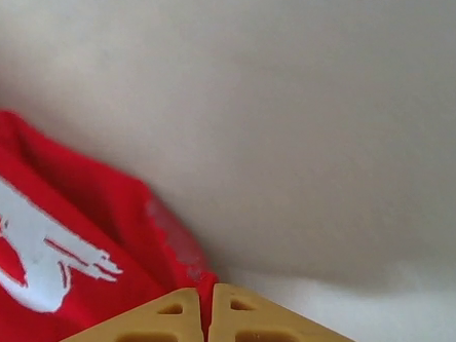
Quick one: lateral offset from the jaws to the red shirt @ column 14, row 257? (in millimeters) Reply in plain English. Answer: With respect to the gripper tips, the lateral displacement of the red shirt @ column 14, row 257 is 52 mm to the left.
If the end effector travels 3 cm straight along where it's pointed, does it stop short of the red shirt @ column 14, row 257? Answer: no
